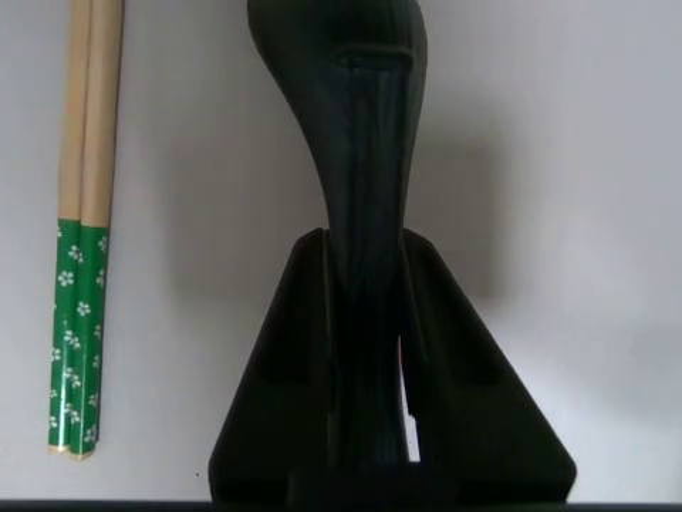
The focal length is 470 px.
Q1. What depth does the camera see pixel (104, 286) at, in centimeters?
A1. That's 14.7 centimeters.

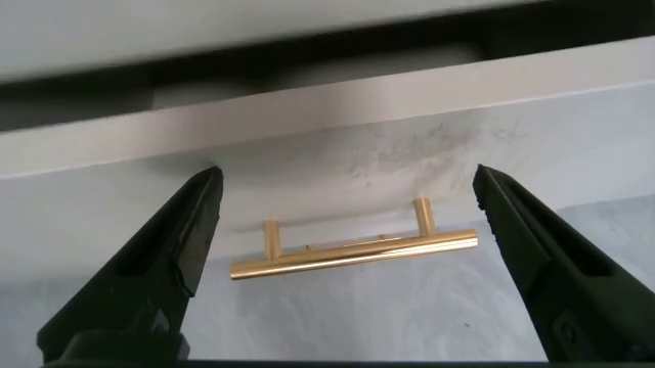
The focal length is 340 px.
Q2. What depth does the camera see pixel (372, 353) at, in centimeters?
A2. That's 59.4 centimeters.

